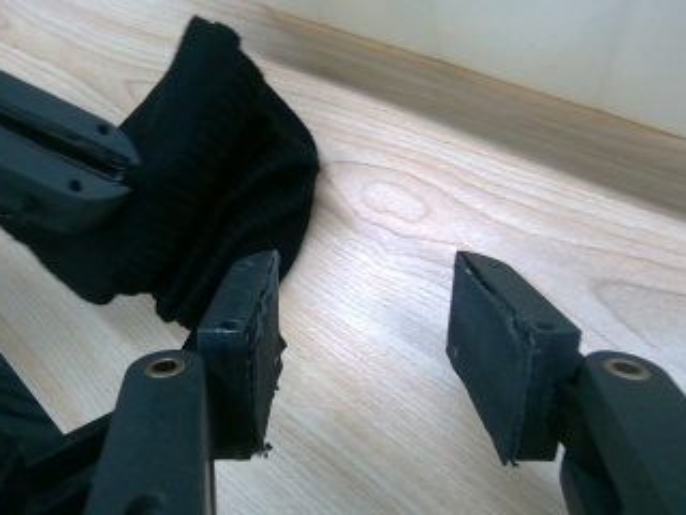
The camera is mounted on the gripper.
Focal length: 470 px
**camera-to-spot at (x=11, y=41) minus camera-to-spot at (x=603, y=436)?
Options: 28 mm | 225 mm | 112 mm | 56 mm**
225 mm

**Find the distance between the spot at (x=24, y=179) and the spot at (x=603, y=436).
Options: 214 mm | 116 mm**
116 mm

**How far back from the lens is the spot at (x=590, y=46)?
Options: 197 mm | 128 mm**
128 mm

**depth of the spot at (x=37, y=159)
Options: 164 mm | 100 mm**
100 mm

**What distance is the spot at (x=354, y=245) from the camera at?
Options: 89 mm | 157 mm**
157 mm

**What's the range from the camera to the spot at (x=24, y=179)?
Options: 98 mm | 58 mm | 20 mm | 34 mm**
98 mm

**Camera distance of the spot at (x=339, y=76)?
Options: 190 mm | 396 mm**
190 mm

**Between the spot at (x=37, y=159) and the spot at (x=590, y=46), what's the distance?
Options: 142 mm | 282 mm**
142 mm

